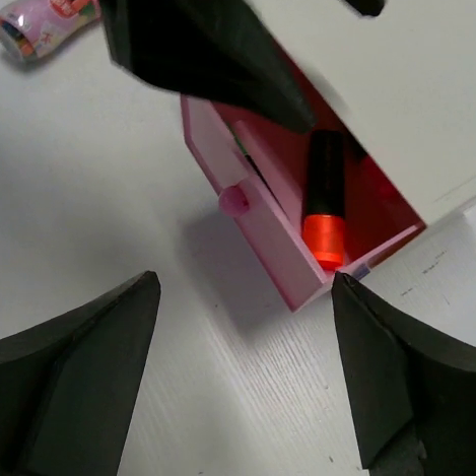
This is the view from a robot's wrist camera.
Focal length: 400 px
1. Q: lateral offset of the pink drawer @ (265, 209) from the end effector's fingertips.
Right: 0.3 inches.
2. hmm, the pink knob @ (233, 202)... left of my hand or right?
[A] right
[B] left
B
